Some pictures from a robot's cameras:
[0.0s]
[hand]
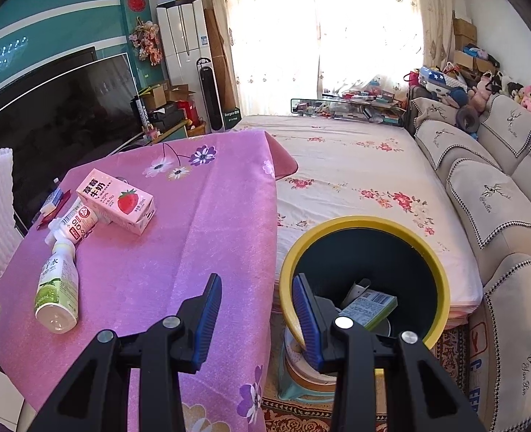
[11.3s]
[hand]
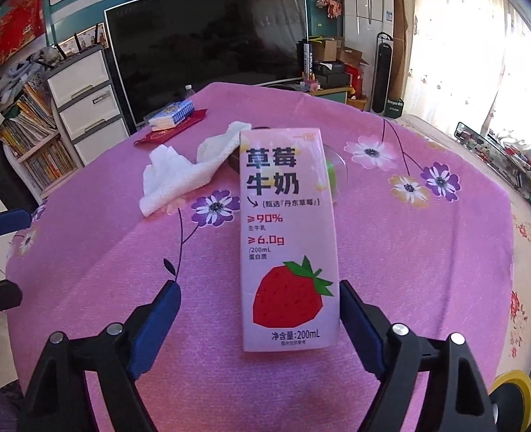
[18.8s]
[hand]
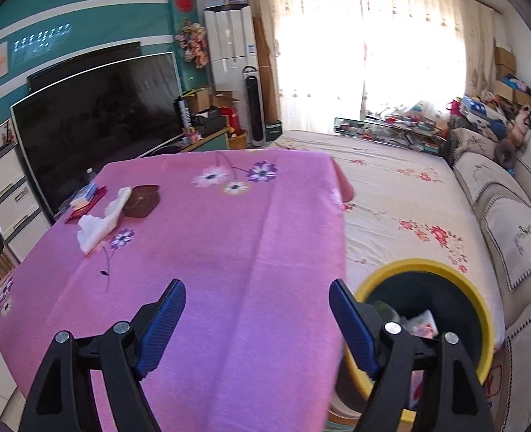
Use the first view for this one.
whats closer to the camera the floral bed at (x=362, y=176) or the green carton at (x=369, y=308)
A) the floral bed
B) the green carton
B

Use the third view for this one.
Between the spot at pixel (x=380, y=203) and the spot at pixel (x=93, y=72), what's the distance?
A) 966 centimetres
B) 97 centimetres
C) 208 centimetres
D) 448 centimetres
C

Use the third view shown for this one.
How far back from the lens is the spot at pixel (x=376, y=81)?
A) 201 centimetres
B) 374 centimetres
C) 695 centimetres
A

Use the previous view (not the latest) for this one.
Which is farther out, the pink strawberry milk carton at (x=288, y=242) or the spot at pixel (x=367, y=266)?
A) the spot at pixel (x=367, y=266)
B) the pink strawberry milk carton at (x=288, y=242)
A

